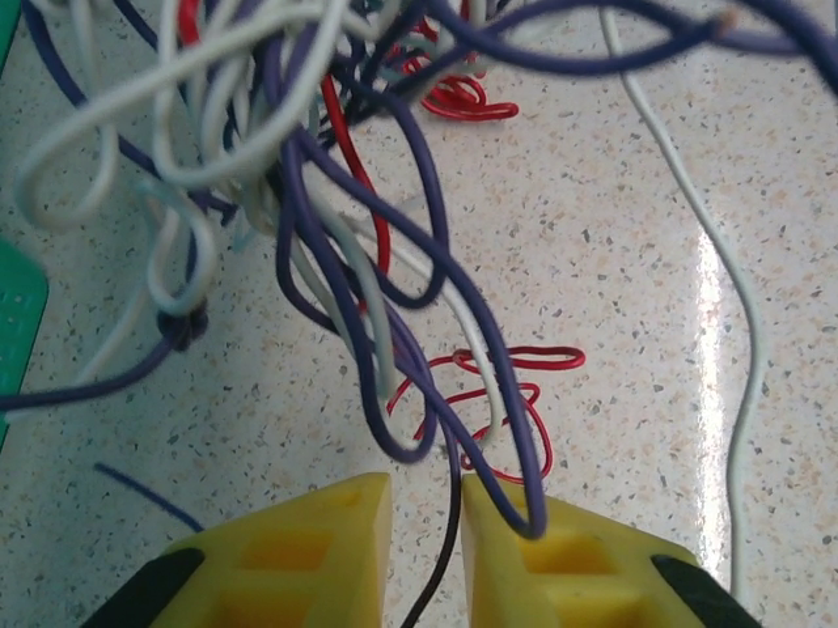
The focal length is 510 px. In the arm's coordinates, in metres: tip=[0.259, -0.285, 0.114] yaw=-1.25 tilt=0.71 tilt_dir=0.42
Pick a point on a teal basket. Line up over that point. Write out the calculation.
Teal basket: pixel (24, 291)
Spot straight below the gripper: (452, 465)
Offset right in the picture ≈ -0.170 m
Offset up in the picture ≈ 0.067 m
Picture right, in the arm's axes = (cos(yaw), sin(yaw)) = (cos(-1.25), sin(-1.25)) = (0.315, -0.949)
Picture up, in the arm's axes = (-sin(yaw), cos(yaw)) = (0.949, 0.315)
Move = offset right * picture right + offset up * picture up = -0.170 * (0.315, -0.949) + 0.067 * (0.949, 0.315) = (0.010, 0.182) m
Target = tip + move = (0.259, -0.285) + (0.010, 0.182) = (0.269, -0.103) m
Distance to move = sqrt(0.010^2 + 0.182^2) = 0.182 m
Lined up before the move (within 0.02 m)? 0.182 >= 0.02, so no
